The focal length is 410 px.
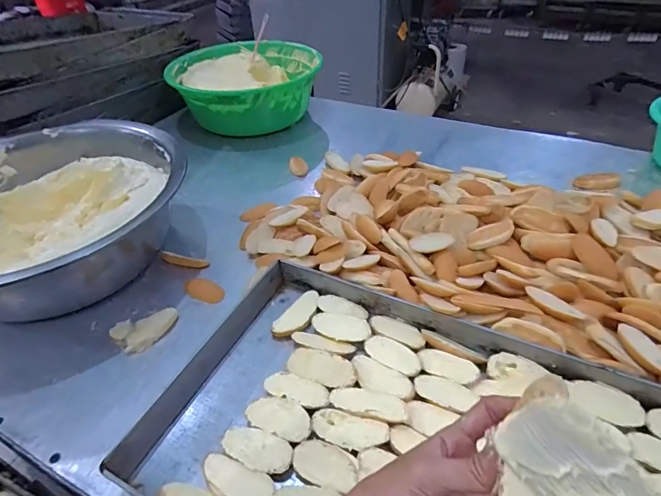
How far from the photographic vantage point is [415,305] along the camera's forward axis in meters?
0.599

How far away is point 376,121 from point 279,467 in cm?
88.4

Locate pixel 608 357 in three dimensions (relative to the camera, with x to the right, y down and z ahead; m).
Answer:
(0.354, 0.139, 0.528)

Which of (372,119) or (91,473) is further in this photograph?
(372,119)

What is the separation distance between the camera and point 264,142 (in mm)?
1066

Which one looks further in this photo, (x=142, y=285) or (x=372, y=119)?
(x=372, y=119)

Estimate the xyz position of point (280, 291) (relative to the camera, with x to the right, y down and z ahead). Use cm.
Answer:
(-8.2, 7.1, 68.1)

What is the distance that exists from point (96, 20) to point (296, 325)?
3.927ft

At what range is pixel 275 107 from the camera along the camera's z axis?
1.039m

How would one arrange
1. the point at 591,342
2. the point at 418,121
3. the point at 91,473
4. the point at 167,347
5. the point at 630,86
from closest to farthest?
the point at 91,473 < the point at 591,342 < the point at 167,347 < the point at 418,121 < the point at 630,86

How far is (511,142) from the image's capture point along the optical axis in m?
1.042

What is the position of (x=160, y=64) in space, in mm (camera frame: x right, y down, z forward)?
(-452, -486, 1102)

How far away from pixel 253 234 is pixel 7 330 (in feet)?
1.336

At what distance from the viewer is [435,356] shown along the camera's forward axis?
0.564 meters

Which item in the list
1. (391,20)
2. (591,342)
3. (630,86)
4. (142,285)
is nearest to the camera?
(591,342)

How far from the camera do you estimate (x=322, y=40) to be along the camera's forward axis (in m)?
2.190

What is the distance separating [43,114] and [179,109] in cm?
34.5

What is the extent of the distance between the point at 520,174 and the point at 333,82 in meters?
1.568

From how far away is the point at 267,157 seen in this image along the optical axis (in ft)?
3.303

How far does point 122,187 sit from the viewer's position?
69.3 cm

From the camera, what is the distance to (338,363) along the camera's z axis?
21.70 inches

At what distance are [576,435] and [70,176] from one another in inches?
35.04

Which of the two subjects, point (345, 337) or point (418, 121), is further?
point (418, 121)
